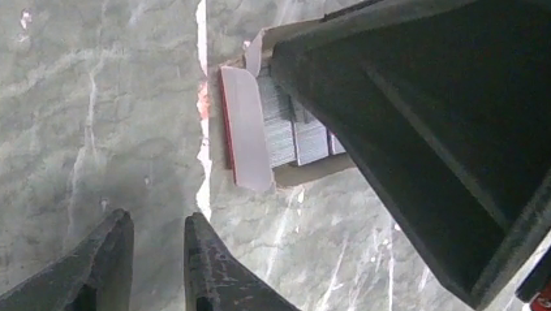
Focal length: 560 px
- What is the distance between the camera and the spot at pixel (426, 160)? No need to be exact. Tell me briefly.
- Around 5 inches.
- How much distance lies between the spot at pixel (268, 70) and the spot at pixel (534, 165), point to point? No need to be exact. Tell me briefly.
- Approximately 3 inches.
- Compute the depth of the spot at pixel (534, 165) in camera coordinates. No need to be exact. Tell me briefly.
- I'd estimate 4 inches.
